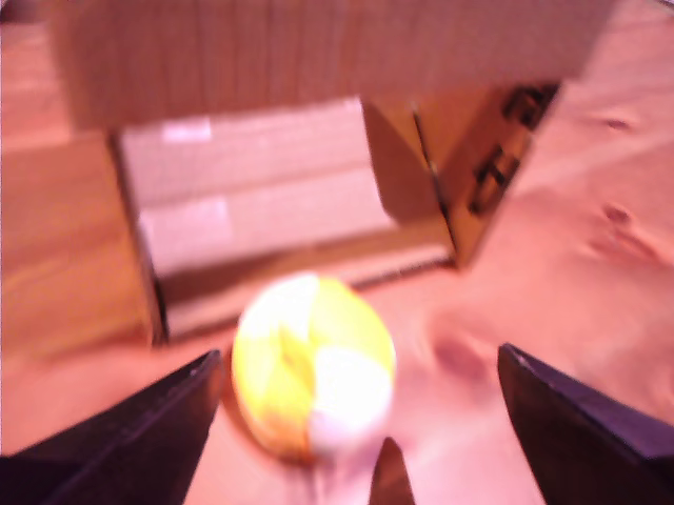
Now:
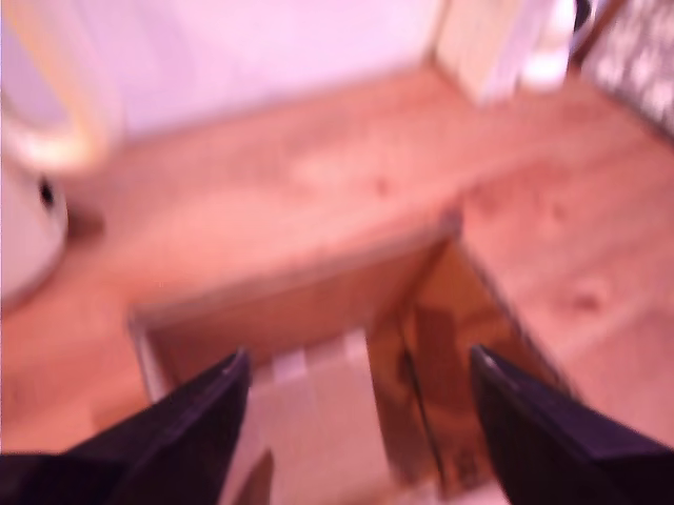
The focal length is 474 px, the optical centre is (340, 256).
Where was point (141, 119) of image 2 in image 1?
out of view
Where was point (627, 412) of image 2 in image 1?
out of view
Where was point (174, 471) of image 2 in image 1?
on the gripper
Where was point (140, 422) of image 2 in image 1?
on the gripper
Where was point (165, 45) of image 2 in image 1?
out of view
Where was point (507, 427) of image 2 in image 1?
on the gripper
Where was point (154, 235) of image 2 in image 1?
hidden
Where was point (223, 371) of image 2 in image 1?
on the gripper
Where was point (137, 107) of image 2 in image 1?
out of view
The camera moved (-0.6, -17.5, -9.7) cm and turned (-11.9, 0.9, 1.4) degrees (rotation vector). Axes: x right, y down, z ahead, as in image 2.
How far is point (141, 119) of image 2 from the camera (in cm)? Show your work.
Same point in image 1: out of view, so can't triangulate
Depth ≈ 42.9 cm
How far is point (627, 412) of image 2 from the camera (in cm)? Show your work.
Same point in image 1: out of view, so can't triangulate
Depth ≈ 36.3 cm
